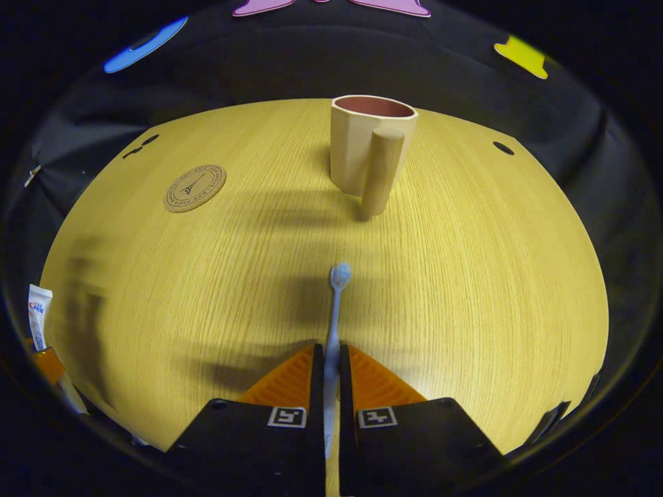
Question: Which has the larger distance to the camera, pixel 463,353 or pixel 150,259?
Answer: pixel 150,259

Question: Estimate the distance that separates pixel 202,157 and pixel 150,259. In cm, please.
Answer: 19.7

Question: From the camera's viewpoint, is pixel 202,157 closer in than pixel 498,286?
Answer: no

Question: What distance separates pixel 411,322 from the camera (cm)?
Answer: 15.3

